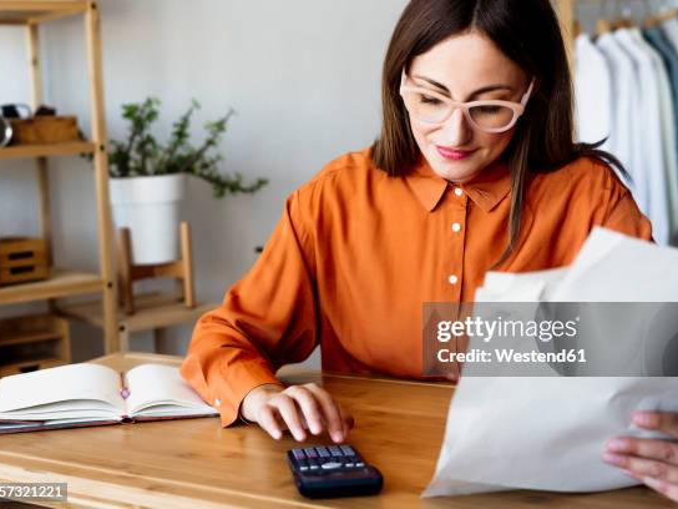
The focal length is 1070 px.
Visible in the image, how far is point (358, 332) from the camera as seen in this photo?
5.60 ft

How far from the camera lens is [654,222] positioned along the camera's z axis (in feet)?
11.4

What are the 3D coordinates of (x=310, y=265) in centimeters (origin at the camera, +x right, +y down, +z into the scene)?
(-5, 2, 172)

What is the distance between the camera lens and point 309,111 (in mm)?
3656

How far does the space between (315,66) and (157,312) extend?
3.47 ft

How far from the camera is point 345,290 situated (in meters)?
1.72

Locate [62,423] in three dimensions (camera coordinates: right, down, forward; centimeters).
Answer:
(-35, 21, 135)

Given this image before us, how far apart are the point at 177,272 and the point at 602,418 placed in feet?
7.48

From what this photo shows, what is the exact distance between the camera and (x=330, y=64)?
12.0 feet

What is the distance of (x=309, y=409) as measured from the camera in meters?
1.26

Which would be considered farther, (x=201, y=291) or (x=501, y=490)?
(x=201, y=291)

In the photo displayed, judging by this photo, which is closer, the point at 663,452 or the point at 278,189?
the point at 663,452

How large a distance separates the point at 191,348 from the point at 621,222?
26.7 inches

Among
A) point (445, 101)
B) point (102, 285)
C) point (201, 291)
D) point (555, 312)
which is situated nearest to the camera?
point (555, 312)

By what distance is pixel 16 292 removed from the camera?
2.84 meters

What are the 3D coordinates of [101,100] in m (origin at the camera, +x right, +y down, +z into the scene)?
(-0.65, -0.42, 2.93)

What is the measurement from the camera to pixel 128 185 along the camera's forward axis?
3036mm

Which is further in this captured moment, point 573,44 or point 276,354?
point 573,44

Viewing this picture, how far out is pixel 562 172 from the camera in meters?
1.69

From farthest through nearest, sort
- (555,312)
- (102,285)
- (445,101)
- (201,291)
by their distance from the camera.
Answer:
1. (201,291)
2. (102,285)
3. (445,101)
4. (555,312)

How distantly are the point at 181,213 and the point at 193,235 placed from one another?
37 cm

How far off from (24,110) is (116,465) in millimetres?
2237

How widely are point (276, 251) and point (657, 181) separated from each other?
2.10 meters
